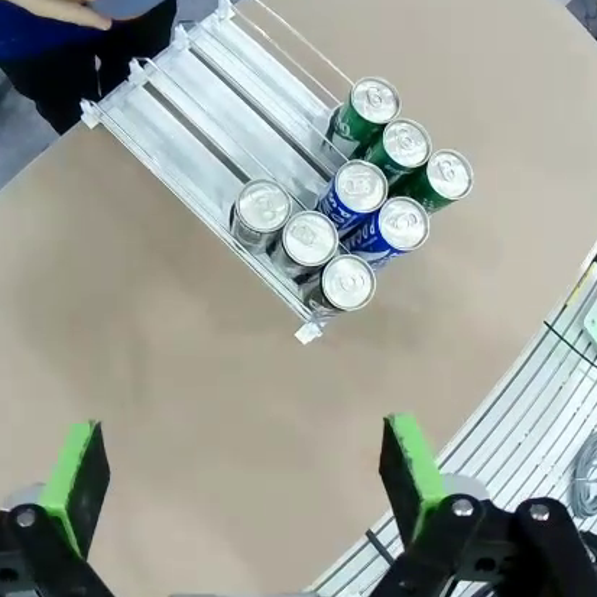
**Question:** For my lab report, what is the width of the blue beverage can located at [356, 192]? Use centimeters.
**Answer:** 6.7 centimeters

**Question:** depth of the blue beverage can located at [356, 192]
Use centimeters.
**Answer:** About 46.9 centimeters from the camera.

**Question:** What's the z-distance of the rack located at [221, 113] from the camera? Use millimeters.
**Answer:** About 613 millimeters.

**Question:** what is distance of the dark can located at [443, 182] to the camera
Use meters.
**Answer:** Around 0.480 meters.

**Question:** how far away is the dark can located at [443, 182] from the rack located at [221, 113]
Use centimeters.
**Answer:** Close to 27.8 centimeters.

